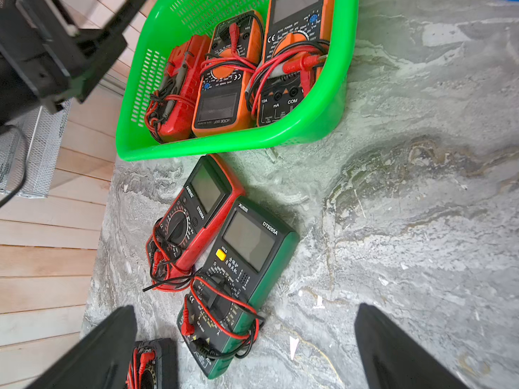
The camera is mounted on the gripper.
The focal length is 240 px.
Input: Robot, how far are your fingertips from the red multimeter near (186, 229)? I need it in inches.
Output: 10 in
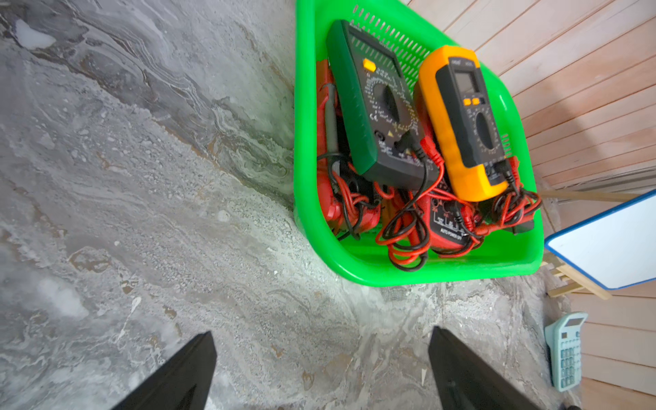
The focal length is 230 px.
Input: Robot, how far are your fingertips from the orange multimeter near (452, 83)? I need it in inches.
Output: 9 in
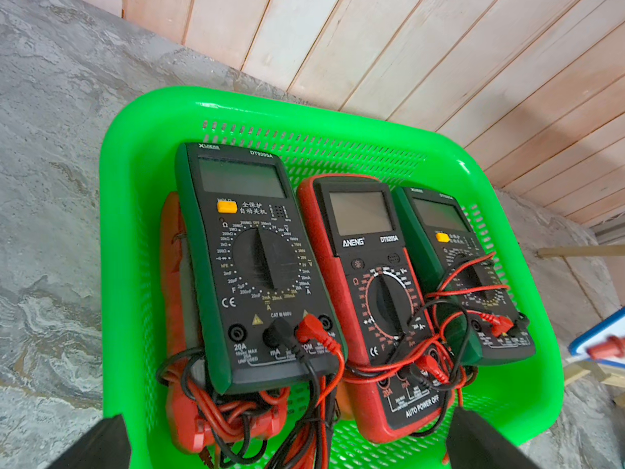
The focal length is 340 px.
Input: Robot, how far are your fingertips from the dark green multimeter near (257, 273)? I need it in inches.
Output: 4 in
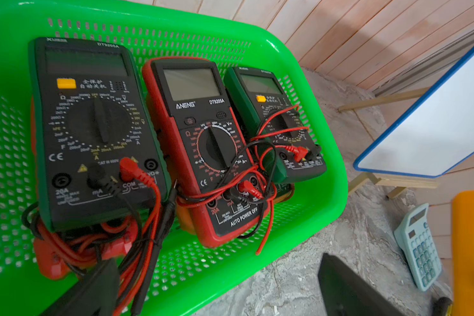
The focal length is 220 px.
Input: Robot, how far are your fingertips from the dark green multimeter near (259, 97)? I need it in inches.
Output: 8 in
